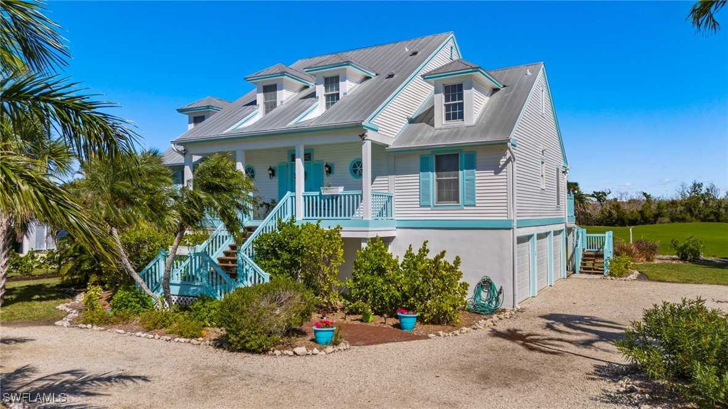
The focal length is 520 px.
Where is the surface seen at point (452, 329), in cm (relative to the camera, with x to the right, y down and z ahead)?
(215, 302, 1257)

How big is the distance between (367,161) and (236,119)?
708cm

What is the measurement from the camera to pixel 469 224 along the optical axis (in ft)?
51.7

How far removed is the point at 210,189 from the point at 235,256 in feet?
11.2

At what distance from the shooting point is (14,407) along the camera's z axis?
23.4ft

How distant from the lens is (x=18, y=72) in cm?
587

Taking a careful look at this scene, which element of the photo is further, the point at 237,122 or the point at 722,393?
the point at 237,122

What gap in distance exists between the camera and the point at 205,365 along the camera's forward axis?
9.41 m

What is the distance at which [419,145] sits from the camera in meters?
16.4

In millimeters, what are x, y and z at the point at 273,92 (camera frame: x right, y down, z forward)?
(-3567, -4414, 20406)

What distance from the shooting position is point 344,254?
17.1 metres

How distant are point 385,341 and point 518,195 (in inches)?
286

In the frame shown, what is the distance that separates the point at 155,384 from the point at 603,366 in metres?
7.74

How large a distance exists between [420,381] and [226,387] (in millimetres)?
3099

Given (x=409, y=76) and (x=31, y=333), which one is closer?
(x=31, y=333)

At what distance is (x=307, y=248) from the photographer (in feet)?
45.1

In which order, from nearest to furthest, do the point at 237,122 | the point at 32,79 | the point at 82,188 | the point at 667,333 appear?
the point at 32,79 → the point at 667,333 → the point at 82,188 → the point at 237,122

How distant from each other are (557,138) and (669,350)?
15.9m

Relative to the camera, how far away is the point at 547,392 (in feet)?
26.4

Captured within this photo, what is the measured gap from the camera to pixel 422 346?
10.9 meters

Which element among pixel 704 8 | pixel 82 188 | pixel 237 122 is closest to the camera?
pixel 704 8

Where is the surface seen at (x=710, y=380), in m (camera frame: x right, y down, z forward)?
(4.24, 2.16, 6.36)

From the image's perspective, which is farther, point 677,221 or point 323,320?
point 677,221
